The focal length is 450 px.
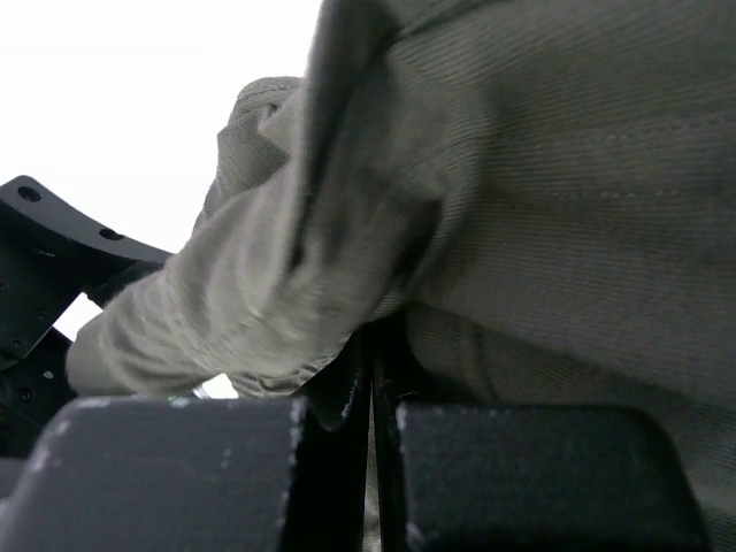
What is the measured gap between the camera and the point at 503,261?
0.317 ft

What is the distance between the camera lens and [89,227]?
0.640ft

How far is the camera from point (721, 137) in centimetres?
6.8

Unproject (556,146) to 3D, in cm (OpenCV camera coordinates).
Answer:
(3.6, -2.6, 8.2)

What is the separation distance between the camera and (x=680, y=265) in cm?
7.7

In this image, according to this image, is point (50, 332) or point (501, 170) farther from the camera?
point (50, 332)

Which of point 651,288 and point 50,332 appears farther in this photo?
point 50,332

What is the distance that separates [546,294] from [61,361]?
0.19 meters

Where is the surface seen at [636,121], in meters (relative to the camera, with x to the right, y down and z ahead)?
(0.046, -0.028, 0.074)

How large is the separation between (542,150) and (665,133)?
20 millimetres

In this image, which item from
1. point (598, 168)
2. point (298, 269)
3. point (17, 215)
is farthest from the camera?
point (17, 215)

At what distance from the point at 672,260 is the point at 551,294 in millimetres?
22

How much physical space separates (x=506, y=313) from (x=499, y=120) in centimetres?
4.1

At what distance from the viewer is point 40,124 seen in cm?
45.5

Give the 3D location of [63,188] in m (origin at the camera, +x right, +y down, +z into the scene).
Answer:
(-0.343, -0.107, 0.495)

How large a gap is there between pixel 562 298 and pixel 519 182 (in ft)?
0.08

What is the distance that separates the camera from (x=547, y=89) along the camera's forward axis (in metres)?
0.08

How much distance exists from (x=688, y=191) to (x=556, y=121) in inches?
1.00

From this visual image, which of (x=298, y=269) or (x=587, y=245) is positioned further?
(x=298, y=269)

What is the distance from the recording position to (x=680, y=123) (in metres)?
0.07

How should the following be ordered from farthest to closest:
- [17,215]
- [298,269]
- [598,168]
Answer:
1. [17,215]
2. [298,269]
3. [598,168]

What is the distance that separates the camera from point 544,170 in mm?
85

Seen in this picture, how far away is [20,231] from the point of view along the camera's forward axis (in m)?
0.18
